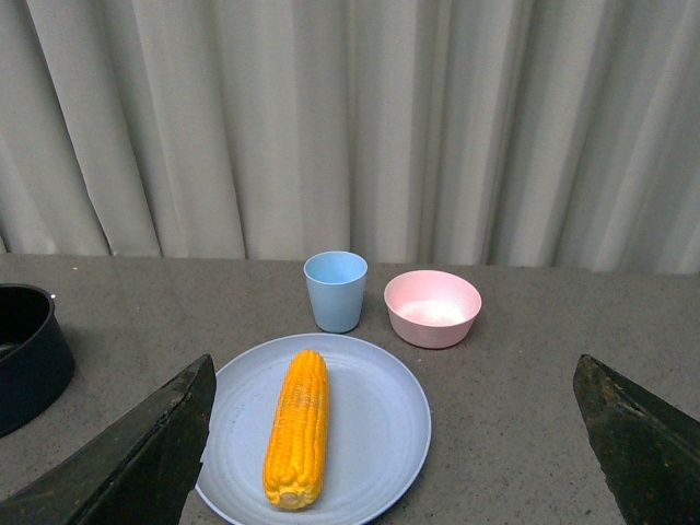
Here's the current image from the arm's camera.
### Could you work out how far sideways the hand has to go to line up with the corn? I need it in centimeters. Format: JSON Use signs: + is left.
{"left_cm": 5.3}

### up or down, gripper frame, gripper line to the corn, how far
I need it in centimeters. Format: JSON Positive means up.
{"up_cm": -22.9}

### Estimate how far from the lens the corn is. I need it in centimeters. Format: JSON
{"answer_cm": 36.7}

